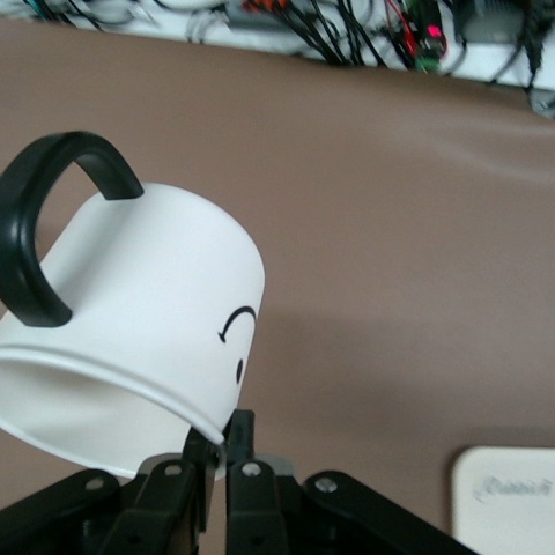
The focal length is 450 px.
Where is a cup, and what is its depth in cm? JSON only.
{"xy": [117, 349], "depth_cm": 12.0}
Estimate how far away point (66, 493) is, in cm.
10.6
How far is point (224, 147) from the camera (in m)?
0.53
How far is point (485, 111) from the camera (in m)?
0.55
